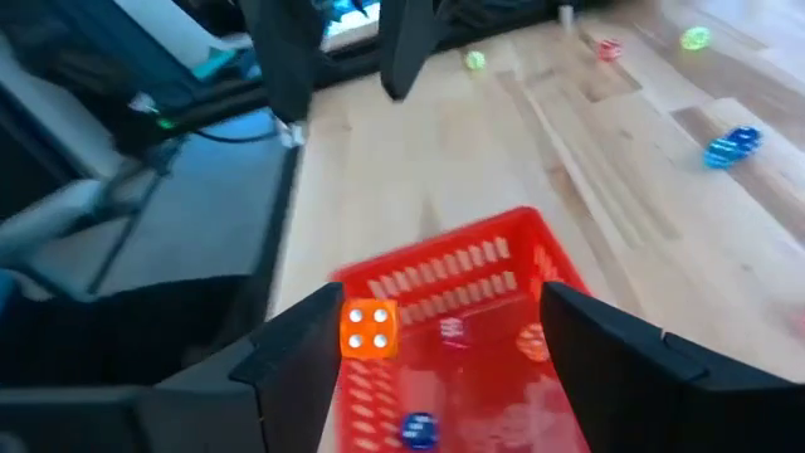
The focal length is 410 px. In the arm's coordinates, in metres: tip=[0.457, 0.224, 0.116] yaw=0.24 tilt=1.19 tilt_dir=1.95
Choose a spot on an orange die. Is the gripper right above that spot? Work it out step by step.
Orange die: pixel (367, 330)
Going straight down, the gripper lands at: (517, 443)
Offset right in the image: about -0.022 m
Offset up in the image: about -0.008 m, after correcting for the viewing angle (in raw pixels, the point is above the landing spot)
Image right, in the arm's axes = (cos(yaw), sin(yaw)) = (cos(0.24), sin(0.24)) = (0.971, 0.238)
Image up, in the arm's axes = (-sin(yaw), cos(yaw)) = (-0.238, 0.971)
Move = offset right * image right + offset up * image up = -0.022 * (0.971, 0.238) + (-0.008) * (-0.238, 0.971) = (-0.019, -0.013) m
Target = tip + move = (0.457, 0.224) + (-0.019, -0.013) = (0.438, 0.211) m
Length of the move = sqrt((-0.019)^2 + (-0.013)^2) = 0.023 m
Lined up (within 0.02 m)? 0.023 >= 0.02, so no
